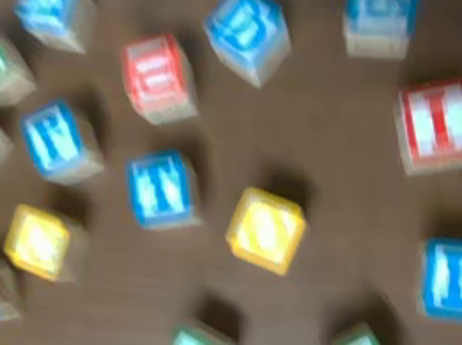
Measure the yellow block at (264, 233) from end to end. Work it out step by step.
Physical size ≈ 3.4 cm
Opposite edges: (252, 263), (279, 199)
Size in the image = √((279 − 252)² + (263 − 199)²) = 69 px
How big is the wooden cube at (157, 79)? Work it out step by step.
Physical size ≈ 4.4 cm
Opposite edges: (148, 40), (168, 121)
Size in the image = √((168 − 148)² + (121 − 40)²) = 83 px
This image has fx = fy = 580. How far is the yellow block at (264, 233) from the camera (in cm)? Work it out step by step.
Distance from the camera = focal length × physical size ÷ size in the image = 580 × 3.4 ÷ 69 = 28.6 cm
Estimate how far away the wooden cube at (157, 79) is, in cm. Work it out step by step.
Distance from the camera = focal length × physical size ÷ size in the image = 580 × 4.4 ÷ 83 = 30.7 cm
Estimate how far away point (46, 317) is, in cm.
35.3
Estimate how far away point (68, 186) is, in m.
0.353
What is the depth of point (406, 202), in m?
0.295
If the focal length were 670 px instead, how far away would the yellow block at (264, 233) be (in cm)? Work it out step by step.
Distance from the camera = focal length × physical size ÷ size in the image = 670 × 3.4 ÷ 69 = 33.0 cm
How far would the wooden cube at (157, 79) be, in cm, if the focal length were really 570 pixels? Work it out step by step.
Distance from the camera = focal length × physical size ÷ size in the image = 570 × 4.4 ÷ 83 = 30.2 cm
